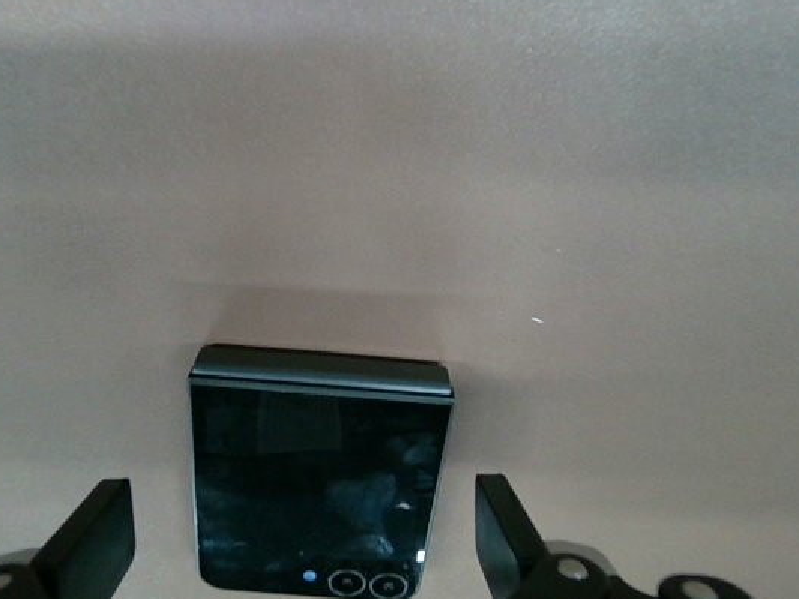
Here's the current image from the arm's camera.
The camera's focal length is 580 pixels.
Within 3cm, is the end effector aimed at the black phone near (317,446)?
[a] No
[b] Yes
[b]
